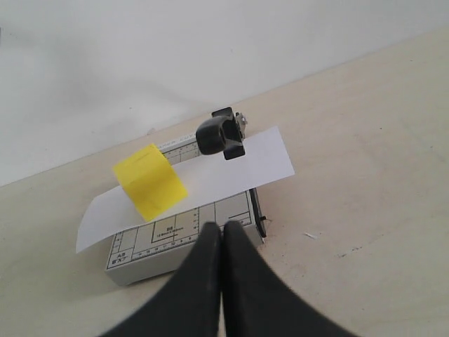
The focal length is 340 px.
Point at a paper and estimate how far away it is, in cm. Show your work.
Position in the image: (145, 175)
Endpoints: (132, 154), (167, 208)
Size in pixels = √((167 - 132)² + (208 - 154)²) = 64 px
Real size ≈ 8.2 cm
Distance = focal length · real size / size in pixels = 340 · 8.2 / 64 = 43.6 cm
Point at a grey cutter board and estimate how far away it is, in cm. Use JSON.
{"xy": [151, 249], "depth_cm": 38.5}
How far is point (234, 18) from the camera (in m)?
0.58
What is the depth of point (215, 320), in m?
0.07
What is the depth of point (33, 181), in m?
0.74
